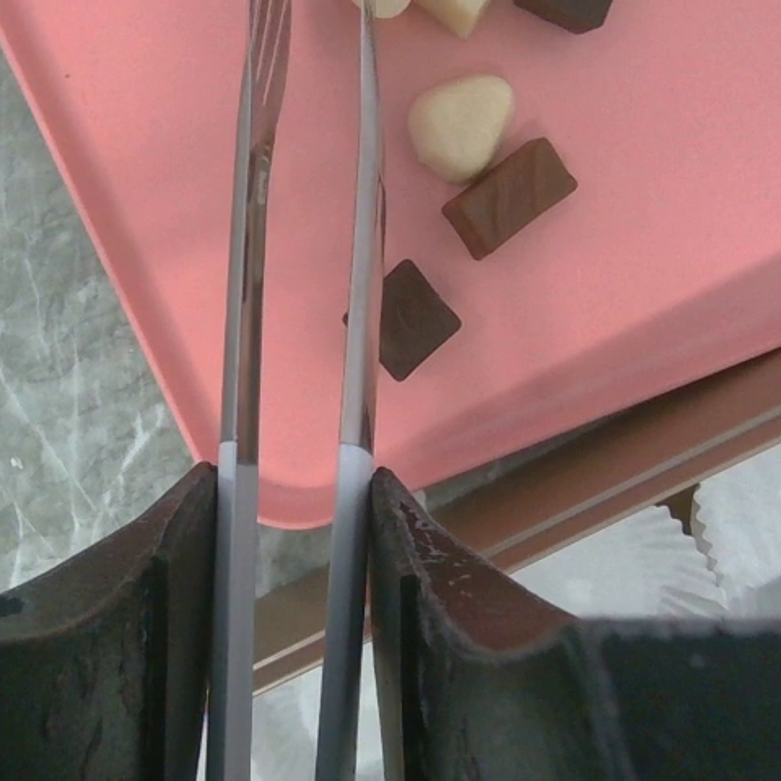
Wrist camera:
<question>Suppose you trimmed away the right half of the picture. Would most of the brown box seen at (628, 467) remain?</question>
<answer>No</answer>
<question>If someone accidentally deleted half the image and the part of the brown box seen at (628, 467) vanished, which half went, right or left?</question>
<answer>Right</answer>
